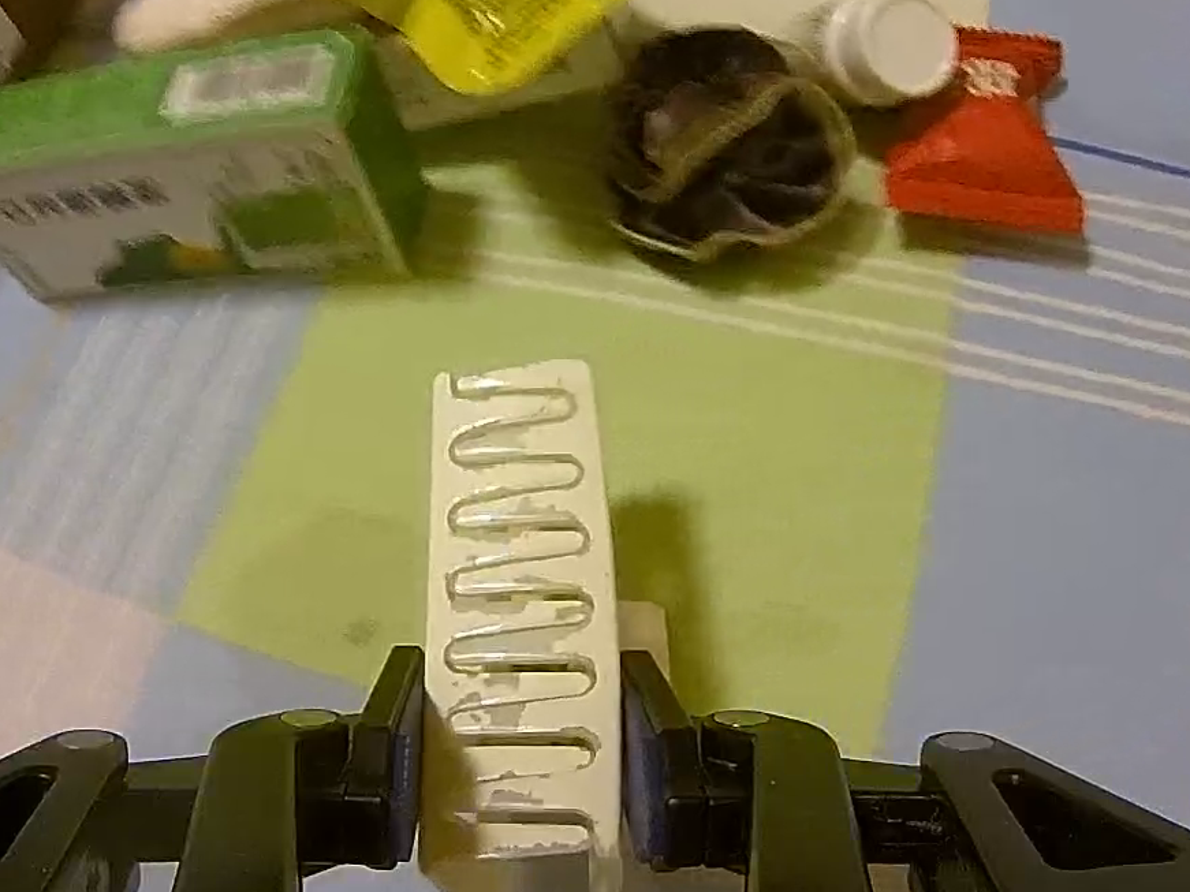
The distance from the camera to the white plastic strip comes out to 5 in.
